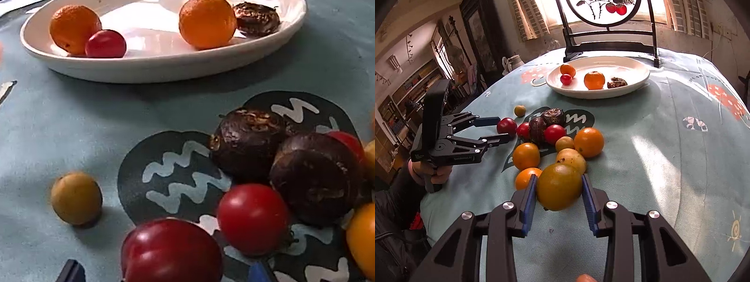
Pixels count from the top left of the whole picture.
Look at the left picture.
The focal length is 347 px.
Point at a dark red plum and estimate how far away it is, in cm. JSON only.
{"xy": [171, 271], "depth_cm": 11.0}
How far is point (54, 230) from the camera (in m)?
0.165
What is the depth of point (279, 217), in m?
0.134
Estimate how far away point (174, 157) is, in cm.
18.9
